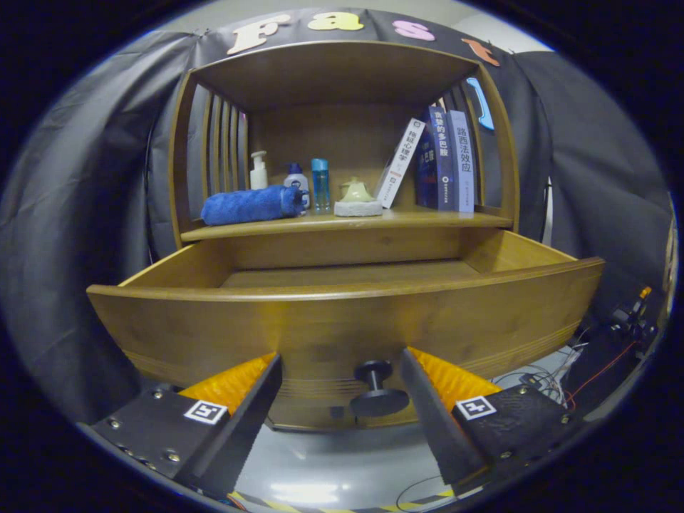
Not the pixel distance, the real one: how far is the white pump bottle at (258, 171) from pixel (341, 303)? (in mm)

around 530 millimetres

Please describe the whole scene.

A wooden cabinet with its drawer pulled open stands in front of black fabric, with colourful letters fixed above it. Its shelf holds a rolled blue towel, some bottles, a small pale green ornament-like object and several books. Two black and orange gripper fingers reach in from the bottom, on either side of a black drawer knob.

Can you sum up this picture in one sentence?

A two-fingered gripper faces a wooden cabinet with an open drawer and a shelf of books, bottles and a rolled blue towel.

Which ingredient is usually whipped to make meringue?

Egg whites

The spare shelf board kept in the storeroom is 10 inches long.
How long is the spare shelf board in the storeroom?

10 inches

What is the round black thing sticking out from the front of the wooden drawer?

A drawer knob

